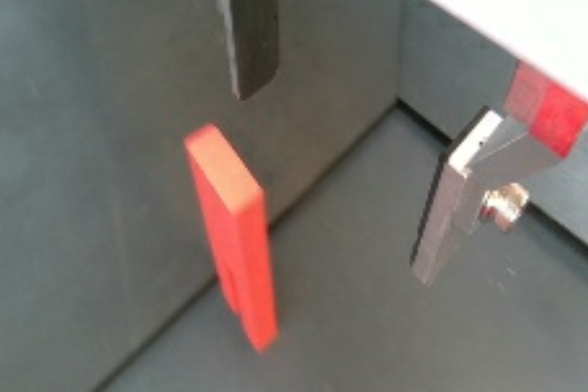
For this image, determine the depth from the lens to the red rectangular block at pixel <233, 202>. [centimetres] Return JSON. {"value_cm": 16.7}
